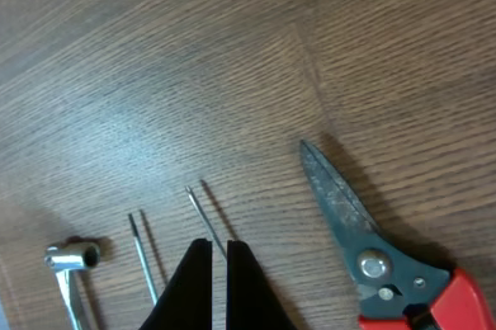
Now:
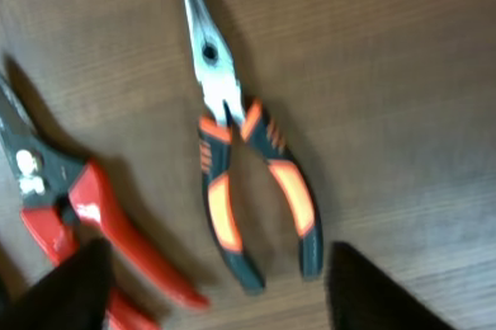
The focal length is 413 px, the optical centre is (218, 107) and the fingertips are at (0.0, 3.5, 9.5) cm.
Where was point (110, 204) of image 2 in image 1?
out of view
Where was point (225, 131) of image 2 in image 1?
out of view
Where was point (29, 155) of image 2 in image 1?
[374, 257]
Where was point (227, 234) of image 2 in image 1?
out of view
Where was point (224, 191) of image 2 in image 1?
out of view
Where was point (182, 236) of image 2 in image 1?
out of view
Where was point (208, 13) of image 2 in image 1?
out of view
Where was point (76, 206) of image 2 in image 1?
[441, 323]
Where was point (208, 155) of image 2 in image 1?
out of view
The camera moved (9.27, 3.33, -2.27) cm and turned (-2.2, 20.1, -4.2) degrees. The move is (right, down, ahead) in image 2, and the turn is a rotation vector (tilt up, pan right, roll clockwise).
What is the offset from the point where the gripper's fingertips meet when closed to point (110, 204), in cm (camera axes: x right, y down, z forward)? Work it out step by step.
In image 1: out of view, so can't triangulate
Depth ~ 20.7 cm
Right of the camera = (x - centre x) * depth / focal length = (110 - 218) * 20.7 / 413 = -5.4 cm
Down from the camera = (y - centre y) * depth / focal length = (204 - 107) * 20.7 / 413 = 4.9 cm
From the fingertips = (right, down, depth) - fingertips = (-5.4, 4.9, 20.7) - (0.0, 3.5, 9.5) = (-5.4, 1.4, 11.2) cm
Between the fingers? no
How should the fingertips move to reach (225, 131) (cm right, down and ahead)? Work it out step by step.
In image 1: out of view, so can't triangulate
Depth ~ 19.5 cm
Right of the camera = (x - centre x) * depth / focal length = (225 - 218) * 19.5 / 413 = 0.3 cm
Down from the camera = (y - centre y) * depth / focal length = (131 - 107) * 19.5 / 413 = 1.1 cm
From the fingertips = (right, down, depth) - fingertips = (0.3, 1.1, 19.5) - (0.0, 3.5, 9.5) = (0.3, -2.4, 10.0) cm
Between the fingers? no
